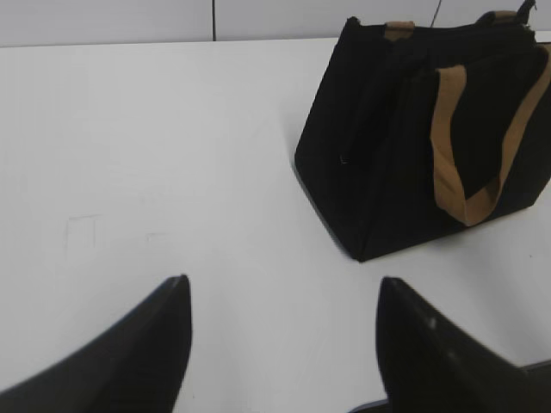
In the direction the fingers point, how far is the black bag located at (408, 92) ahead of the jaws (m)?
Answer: 0.200 metres
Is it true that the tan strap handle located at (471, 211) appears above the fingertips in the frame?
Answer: yes
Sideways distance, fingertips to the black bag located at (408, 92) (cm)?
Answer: right by 8.7 centimetres
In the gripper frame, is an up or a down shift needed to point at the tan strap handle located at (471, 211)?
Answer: down
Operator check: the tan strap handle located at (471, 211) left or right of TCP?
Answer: right
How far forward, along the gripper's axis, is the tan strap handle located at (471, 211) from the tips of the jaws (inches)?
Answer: 9.9 inches
